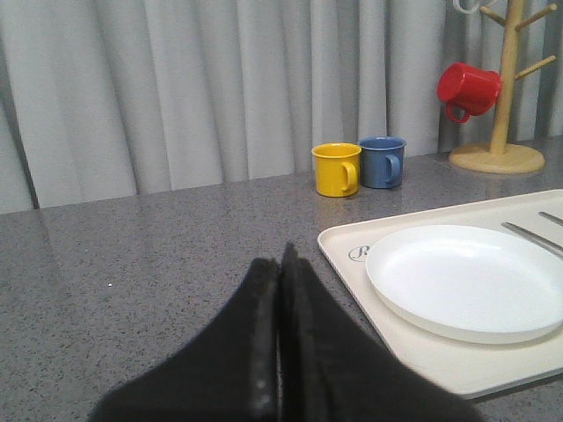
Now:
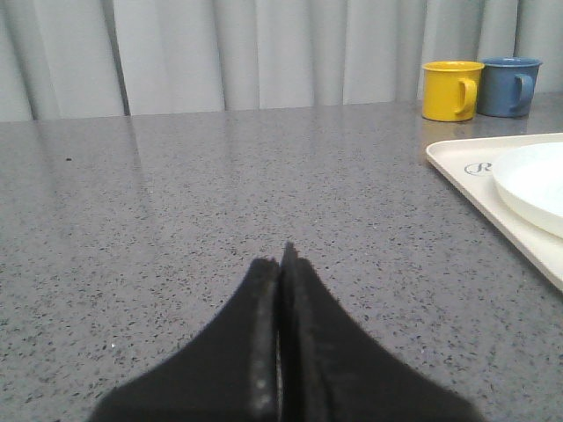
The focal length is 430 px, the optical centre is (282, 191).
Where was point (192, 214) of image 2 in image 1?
[114, 334]
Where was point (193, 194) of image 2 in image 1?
[113, 310]
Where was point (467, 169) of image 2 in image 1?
[350, 254]
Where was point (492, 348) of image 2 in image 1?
out of view
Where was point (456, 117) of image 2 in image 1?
[343, 193]
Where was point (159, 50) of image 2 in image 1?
[66, 145]
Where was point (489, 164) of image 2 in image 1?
[368, 248]
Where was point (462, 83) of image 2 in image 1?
[344, 167]
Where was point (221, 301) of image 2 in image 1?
out of view
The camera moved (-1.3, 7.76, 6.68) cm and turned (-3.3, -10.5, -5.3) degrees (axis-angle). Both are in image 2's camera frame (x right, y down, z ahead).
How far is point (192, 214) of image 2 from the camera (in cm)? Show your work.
Match in image 1: (114, 334)
Lens distortion: small
With the camera's turn undone = (114, 334) rotated by (3.3, 10.5, 5.3) degrees = (191, 289)
Disparity in y = 289 - 214 = 75 px
Pixels from centre = 289 - 191 = 98 px
Depth = (focal length · move down - pixels from centre · move ahead) / disparity = (430 · 7.76 - 98 · 6.68) / 75 = (3336.8 - 654.64) / 75 = 2682.16 / 75 = 35.8 cm
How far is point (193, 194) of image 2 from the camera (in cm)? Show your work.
Match in image 1: (113, 310)
Lens distortion: small
With the camera's turn undone = (113, 310) rotated by (3.3, 10.5, 5.3) degrees = (192, 267)
Disparity in y = 267 - 194 = 73 px
Pixels from centre = 267 - 191 = 76 px
Depth = (focal length · move down - pixels from centre · move ahead) / disparity = (430 · 7.76 - 76 · 6.68) / 73 = (3336.8 - 507.68) / 73 = 2829.12 / 73 = 38.8 cm
